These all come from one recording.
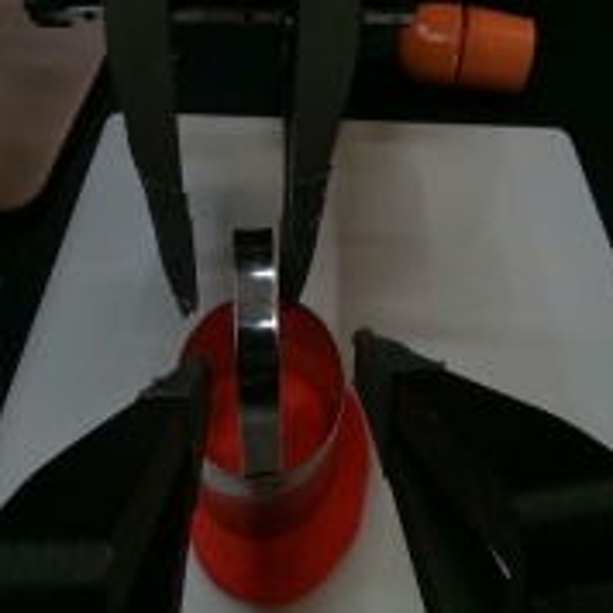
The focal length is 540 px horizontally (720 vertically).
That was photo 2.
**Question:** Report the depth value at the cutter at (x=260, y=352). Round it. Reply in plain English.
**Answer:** Relative to the camera, the cutter at (x=260, y=352) sits at a depth of 14 cm.

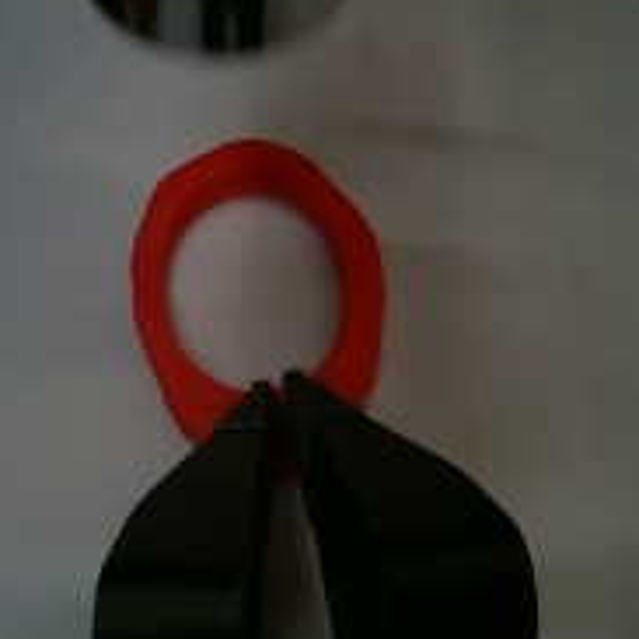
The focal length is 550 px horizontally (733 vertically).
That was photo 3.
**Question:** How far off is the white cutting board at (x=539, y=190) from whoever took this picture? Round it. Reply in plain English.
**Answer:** From the viewpoint of this photo, the white cutting board at (x=539, y=190) is 18 cm away.

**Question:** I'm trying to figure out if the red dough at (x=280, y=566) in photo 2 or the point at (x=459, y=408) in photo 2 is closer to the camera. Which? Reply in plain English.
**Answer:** Of the point at (x=459, y=408) in photo 2 and the red dough at (x=280, y=566) in photo 2, the one nearer the lens is the point at (x=459, y=408) in photo 2.

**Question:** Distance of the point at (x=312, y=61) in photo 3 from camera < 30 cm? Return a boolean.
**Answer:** True

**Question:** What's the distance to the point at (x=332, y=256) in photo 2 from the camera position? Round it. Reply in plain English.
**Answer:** From where the picture was taken, the point at (x=332, y=256) in photo 2 is about 26 cm away.

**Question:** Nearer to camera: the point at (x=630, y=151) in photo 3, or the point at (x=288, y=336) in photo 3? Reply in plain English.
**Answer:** Looking at the point at (x=630, y=151) in photo 3 and the point at (x=288, y=336) in photo 3, what sits nearer the lens is the point at (x=288, y=336) in photo 3.

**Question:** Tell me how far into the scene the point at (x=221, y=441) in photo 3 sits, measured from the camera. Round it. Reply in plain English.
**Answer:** The point at (x=221, y=441) in photo 3 has a depth from the camera of 11 cm.

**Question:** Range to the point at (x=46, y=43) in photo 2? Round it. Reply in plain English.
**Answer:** Seen from the camera, the point at (x=46, y=43) in photo 2 lies at a depth of 35 cm.

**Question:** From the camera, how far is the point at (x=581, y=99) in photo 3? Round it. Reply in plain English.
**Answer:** The depth of the point at (x=581, y=99) in photo 3 is 20 cm.

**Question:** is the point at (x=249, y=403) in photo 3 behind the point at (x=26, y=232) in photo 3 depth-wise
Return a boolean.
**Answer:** False

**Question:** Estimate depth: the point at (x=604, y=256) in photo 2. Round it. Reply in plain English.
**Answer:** Along the camera's viewing axis, the point at (x=604, y=256) in photo 2 is 27 cm out.

